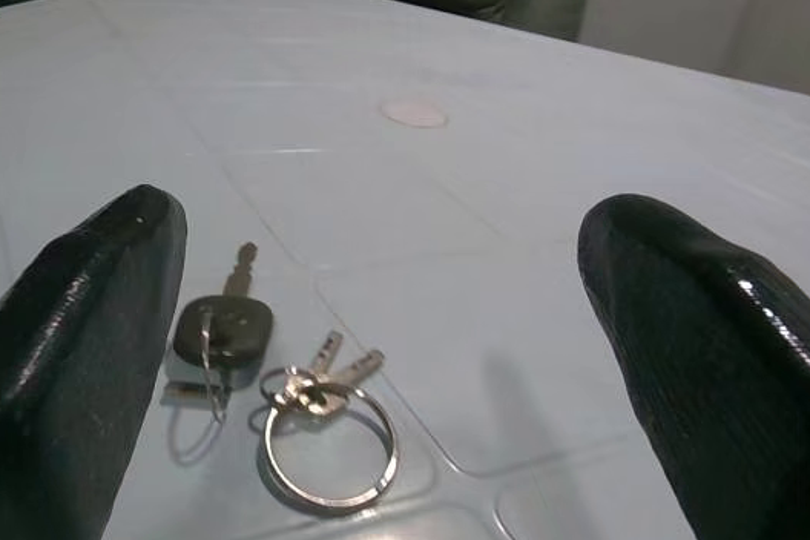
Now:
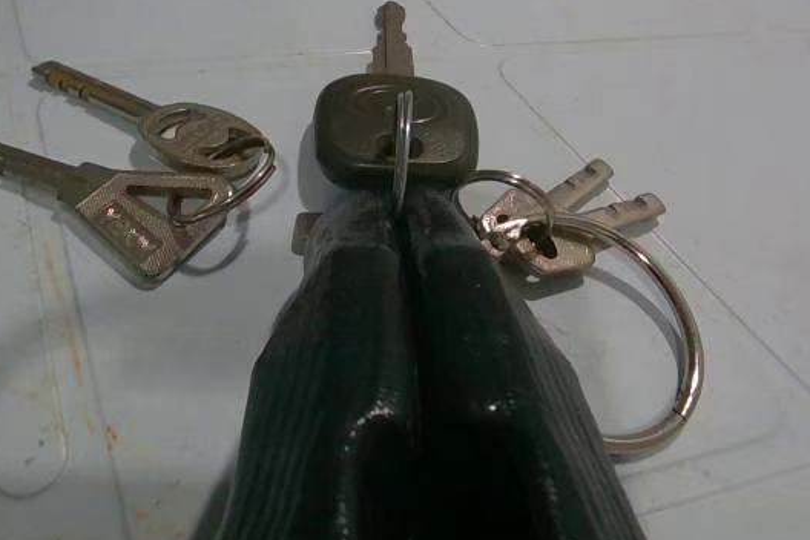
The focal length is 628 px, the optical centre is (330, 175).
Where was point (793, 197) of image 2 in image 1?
[481, 354]
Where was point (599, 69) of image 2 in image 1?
[380, 279]
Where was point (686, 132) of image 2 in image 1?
[425, 317]
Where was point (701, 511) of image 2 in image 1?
[366, 523]
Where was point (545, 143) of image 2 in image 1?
[330, 329]
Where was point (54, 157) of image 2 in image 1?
hidden
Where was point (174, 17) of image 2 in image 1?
hidden
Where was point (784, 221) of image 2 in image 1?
[470, 369]
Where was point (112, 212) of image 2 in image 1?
hidden
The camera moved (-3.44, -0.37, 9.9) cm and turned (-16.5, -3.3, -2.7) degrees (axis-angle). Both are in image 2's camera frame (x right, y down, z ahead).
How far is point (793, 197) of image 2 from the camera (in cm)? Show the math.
Match in image 1: (481, 354)
Lens distortion: small
With the camera's turn undone = (481, 354) rotated by (16.5, 3.3, 2.7) degrees = (509, 177)
Shift in x = 509 - 793 = -284 px
Pixels from centre = 509 - 330 = 179 px
Depth = (focal length × move right - pixels from centre × move ahead) / shift = (628 × (-3.44) - 179 × 9.9) / (-284) = (-2160.32 - 1772.1) / (-284) = -3932.42 / (-284) = 13.8 cm
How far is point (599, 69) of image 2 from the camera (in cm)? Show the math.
Match in image 1: (380, 279)
Lens distortion: small
With the camera's turn undone = (380, 279) rotated by (16.5, 3.3, 2.7) degrees = (416, 100)
Shift in x = 416 - 599 = -183 px
Pixels from centre = 416 - 330 = 86 px
Depth = (focal length × move right - pixels from centre × move ahead) / shift = (628 × (-3.44) - 86 × 9.9) / (-183) = (-2160.32 - 851.4) / (-183) = -3011.72 / (-183) = 16.5 cm
